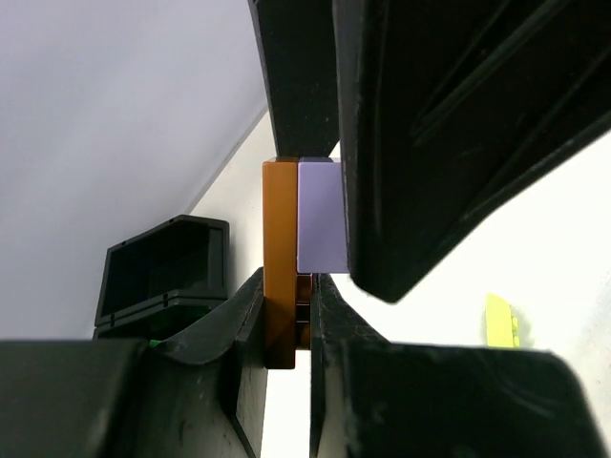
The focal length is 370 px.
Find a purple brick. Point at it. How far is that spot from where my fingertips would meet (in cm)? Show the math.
Where the fingertips would meet: pixel (287, 277), depth ≈ 14.9 cm
Purple brick: pixel (321, 221), depth ≈ 10.1 cm
Ahead = object depth - fingertip depth = 10.1 - 14.9 = -4.8 cm
Right of the fingertips ≈ 1.1 cm
Down from the fingertips ≈ -2.0 cm
Total distance = √(ahead² + right² + down²) = √((-4.8)² + 1.1² + (-2.0)²) = 5.3 cm
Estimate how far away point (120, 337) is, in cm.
48.5
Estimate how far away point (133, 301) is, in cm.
53.4
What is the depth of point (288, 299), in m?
0.109
